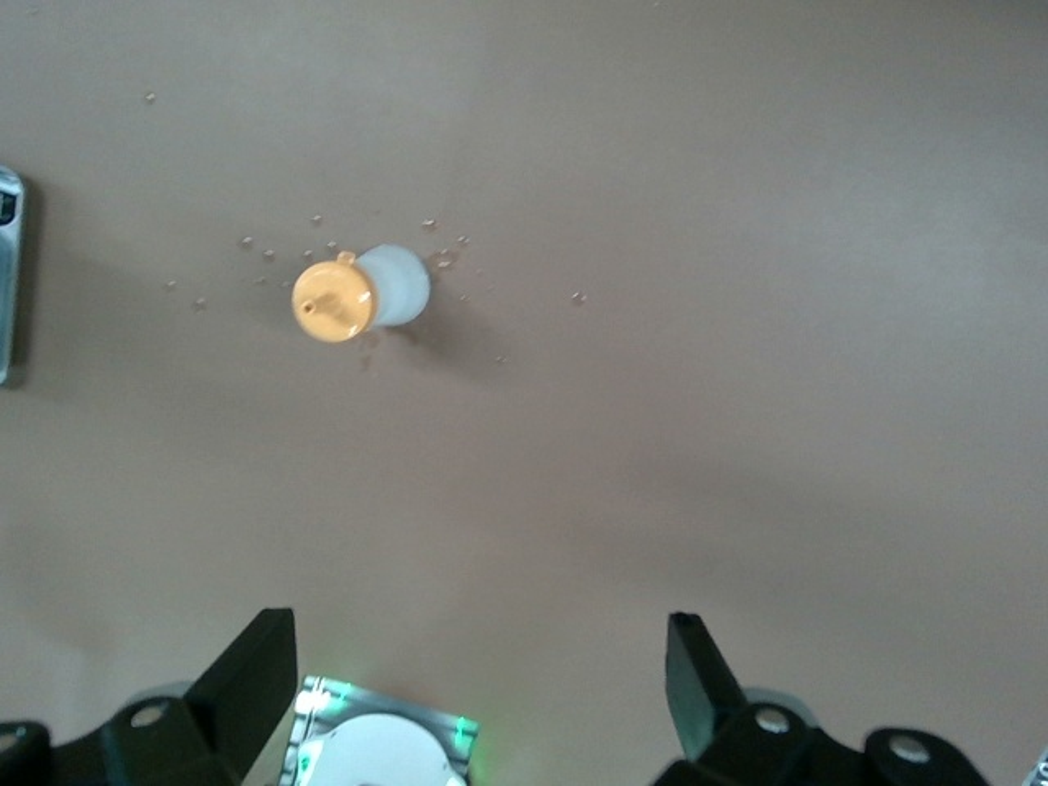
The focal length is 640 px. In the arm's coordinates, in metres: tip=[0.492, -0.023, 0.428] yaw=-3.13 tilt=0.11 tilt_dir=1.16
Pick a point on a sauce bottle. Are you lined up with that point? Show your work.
Sauce bottle: at (364, 293)
Spot straight below the gripper: (532, 359)
Offset right in the image ~ -0.106 m
Offset up in the image ~ 0.070 m
Image right, in the arm's axes = (cos(yaw), sin(yaw)) = (cos(-3.13), sin(-3.13)) = (-1.000, -0.012)
Image up, in the arm's axes = (-sin(yaw), cos(yaw)) = (0.012, -1.000)
Move = offset right * image right + offset up * image up = -0.106 * (-1.000, -0.012) + 0.070 * (0.012, -1.000) = (0.107, -0.069) m
New position = tip + move = (0.492, -0.023) + (0.107, -0.069) = (0.599, -0.092) m
Distance to move = sqrt(0.107**2 + (-0.069)**2) = 0.127 m
Lined up (within 0.02 m)? 0.127 >= 0.02, so no
